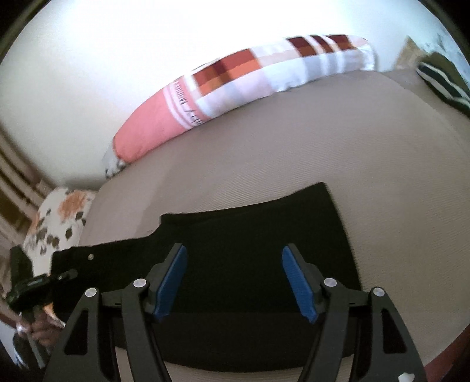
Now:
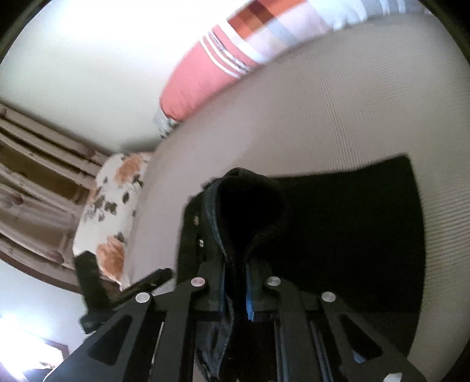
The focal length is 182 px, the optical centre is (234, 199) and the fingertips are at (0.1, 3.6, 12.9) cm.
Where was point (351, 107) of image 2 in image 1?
[282, 155]
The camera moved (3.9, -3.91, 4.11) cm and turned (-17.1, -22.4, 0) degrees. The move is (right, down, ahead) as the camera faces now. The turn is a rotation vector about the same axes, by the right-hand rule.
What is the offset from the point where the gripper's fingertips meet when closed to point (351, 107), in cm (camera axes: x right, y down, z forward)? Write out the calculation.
In image 1: (282, 155)
Lens distortion: too large to triangulate
Depth ≈ 16.1 cm
Right of the camera ≈ 13.8 cm
Down from the camera ≈ -11.0 cm
From the fingertips = (right, down, depth) − fingertips = (13.8, -11.0, 16.1) − (0.1, 3.6, 12.9) = (13.7, -14.6, 3.2) cm
If I closed now, would that point be between the fingertips? no
